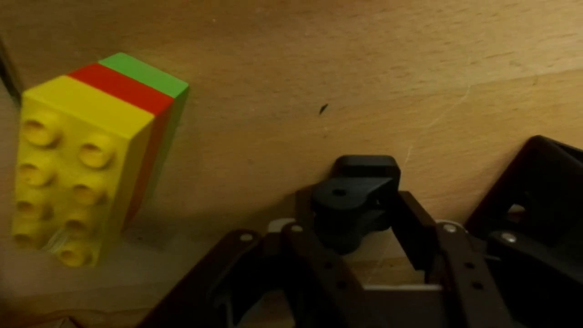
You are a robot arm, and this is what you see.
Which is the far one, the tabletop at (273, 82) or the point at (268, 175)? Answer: The more distant is the point at (268, 175).
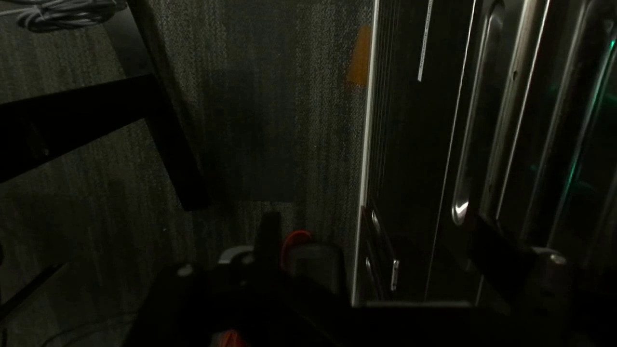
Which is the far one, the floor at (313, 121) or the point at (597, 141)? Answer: The more distant is the floor at (313, 121).
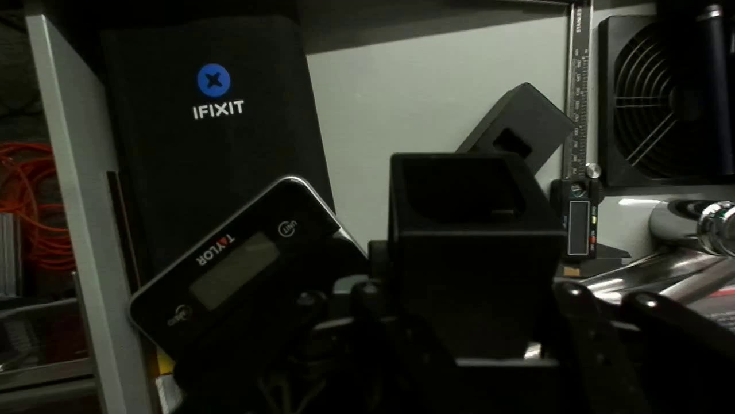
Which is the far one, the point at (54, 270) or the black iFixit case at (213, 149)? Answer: The more distant is the point at (54, 270).
